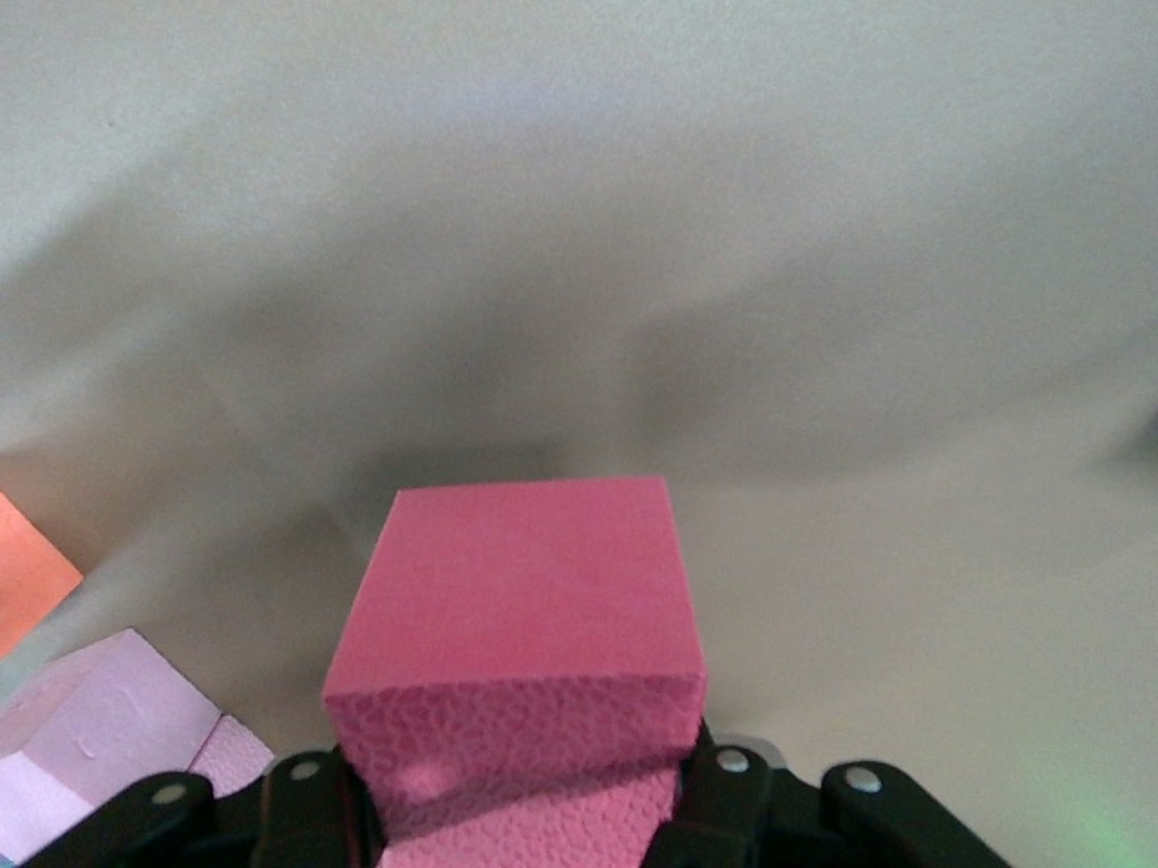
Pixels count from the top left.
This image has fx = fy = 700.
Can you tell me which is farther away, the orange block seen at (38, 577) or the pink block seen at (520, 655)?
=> The orange block is the farther one.
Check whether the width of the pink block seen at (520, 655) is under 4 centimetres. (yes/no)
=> No
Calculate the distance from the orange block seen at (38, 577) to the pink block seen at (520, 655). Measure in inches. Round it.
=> roughly 10 inches
